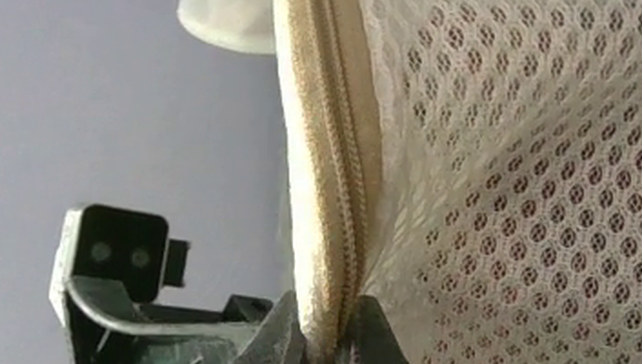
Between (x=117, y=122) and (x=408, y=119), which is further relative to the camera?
(x=117, y=122)

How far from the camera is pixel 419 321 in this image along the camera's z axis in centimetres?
14.1

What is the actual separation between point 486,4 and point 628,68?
28mm

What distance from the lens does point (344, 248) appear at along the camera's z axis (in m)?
0.120

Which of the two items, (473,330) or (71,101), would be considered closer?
(473,330)

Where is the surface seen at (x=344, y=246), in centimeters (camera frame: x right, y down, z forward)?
(0.4, 1.0, 12.0)

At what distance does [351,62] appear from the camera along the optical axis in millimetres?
128

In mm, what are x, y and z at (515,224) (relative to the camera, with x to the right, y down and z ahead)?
(35, 8, 140)

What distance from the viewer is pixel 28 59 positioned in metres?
0.837

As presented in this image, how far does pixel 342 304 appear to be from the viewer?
0.119 m

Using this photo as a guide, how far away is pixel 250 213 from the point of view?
2.822 feet

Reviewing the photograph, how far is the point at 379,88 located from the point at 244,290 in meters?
0.725

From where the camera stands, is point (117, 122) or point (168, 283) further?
point (117, 122)

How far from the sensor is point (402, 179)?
0.131 meters

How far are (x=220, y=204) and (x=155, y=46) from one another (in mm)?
189

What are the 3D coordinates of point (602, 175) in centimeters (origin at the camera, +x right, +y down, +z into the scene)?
(5.1, -0.1, 14.0)

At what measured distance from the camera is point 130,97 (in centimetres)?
85.7

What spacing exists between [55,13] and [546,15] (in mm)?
801

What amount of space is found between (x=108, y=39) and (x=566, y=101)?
2.589 ft

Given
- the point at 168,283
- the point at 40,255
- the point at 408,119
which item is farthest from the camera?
the point at 40,255

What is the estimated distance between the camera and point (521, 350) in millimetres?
140

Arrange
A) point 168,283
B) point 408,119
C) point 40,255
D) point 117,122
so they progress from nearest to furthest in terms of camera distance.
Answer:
point 408,119, point 168,283, point 40,255, point 117,122

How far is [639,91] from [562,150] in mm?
17
